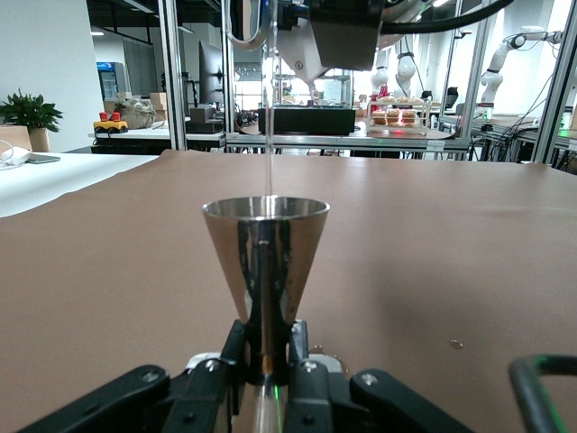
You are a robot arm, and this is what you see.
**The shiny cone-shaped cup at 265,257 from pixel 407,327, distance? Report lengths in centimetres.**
24.1

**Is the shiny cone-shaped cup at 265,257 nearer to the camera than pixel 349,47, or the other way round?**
shiny cone-shaped cup at 265,257

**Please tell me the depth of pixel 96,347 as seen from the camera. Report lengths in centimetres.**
27.8

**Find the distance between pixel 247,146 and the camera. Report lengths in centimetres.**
172.5

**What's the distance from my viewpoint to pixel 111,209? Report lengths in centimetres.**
60.9

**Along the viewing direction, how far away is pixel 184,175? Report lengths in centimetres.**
85.8

